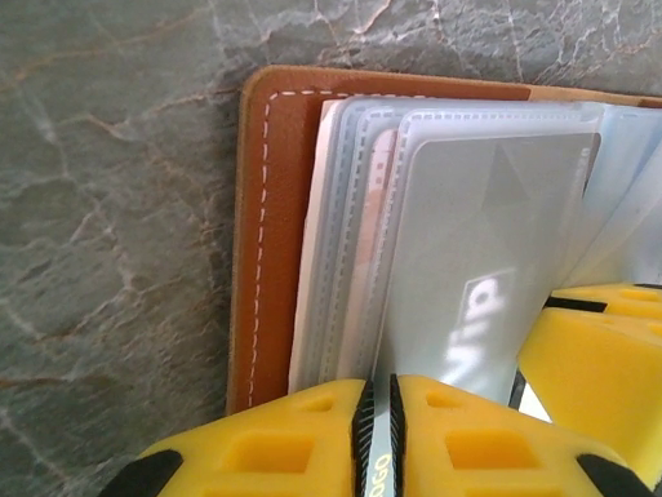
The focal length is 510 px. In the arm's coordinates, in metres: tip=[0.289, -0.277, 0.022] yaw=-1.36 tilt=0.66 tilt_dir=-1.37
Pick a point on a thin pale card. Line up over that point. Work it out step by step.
Thin pale card: at (380, 480)
Spot straight below the gripper: (375, 396)
Offset right in the picture ≈ 0.001 m
Offset up in the picture ≈ -0.025 m
Picture right, in the arm's axes = (cos(yaw), sin(yaw)) = (cos(-1.36), sin(-1.36)) = (0.209, -0.978)
Picture up, in the arm's axes = (-sin(yaw), cos(yaw)) = (0.978, 0.209)
Move = offset right × picture right + offset up × picture up = 0.001 × (0.209, -0.978) + (-0.025) × (0.978, 0.209) = (-0.024, -0.006) m
Target = tip + move = (0.289, -0.277) + (-0.024, -0.006) = (0.265, -0.283) m
Distance to move = √((-0.024)² + (-0.006)²) = 0.025 m
Lined up already (within 0.02 m)? 0.025 ≥ 0.02, so no
